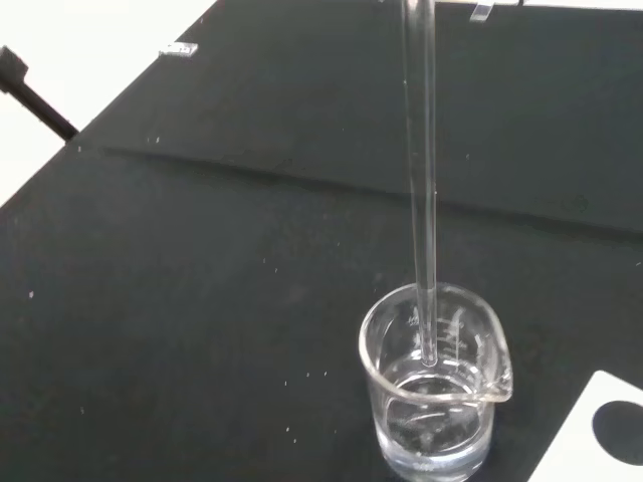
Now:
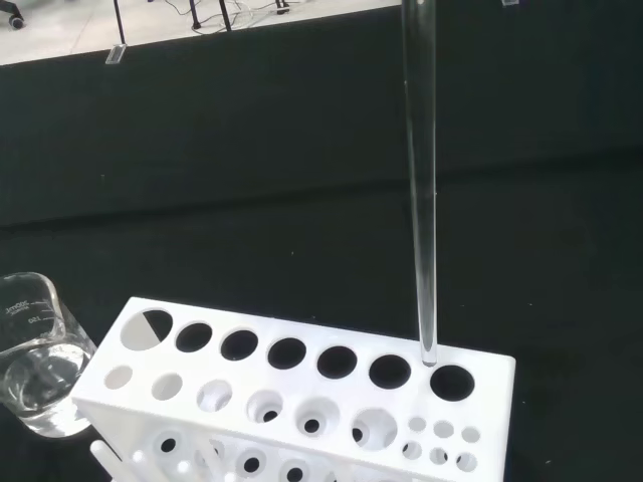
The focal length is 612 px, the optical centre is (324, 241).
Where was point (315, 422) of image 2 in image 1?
out of view
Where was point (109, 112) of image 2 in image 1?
[472, 85]
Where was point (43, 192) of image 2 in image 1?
[397, 162]
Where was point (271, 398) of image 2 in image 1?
out of view
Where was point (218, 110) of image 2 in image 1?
[614, 112]
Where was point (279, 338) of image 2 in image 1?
out of view
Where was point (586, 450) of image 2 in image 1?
out of view
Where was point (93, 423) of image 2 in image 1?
out of view
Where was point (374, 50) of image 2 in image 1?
out of view
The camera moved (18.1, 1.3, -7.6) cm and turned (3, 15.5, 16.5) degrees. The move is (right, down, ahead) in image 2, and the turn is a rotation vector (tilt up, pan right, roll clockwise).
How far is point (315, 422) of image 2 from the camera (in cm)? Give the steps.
In image 1: out of view, so can't triangulate
Estimated depth ≈ 40.4 cm
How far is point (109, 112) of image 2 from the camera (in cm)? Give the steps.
In image 1: (472, 85)
Lens distortion: small
Corrected for the turn = (472, 85) rotated by (-3, -15.5, -16.5) degrees = (261, 110)
Shift in x = 261 - 109 = 152 px
Pixels from centre = 261 - 324 = -63 px
Depth = (focal length · move right - pixels from centre · move ahead) / shift = (612 · 18.1 - (-63) · (-7.6)) / 152 = (11077.2 - 478.8) / 152 = 10598.4 / 152 = 69.7 cm
